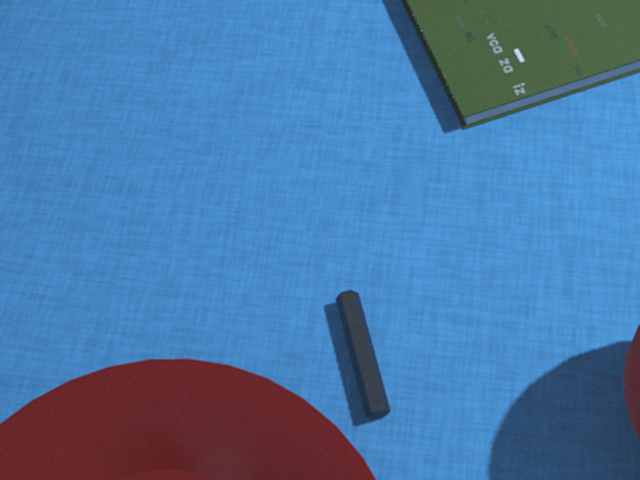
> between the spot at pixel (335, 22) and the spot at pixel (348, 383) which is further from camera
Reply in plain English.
Probably the spot at pixel (335, 22).
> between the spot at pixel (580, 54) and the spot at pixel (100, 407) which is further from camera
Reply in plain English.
Probably the spot at pixel (580, 54).
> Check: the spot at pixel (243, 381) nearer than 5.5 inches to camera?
no
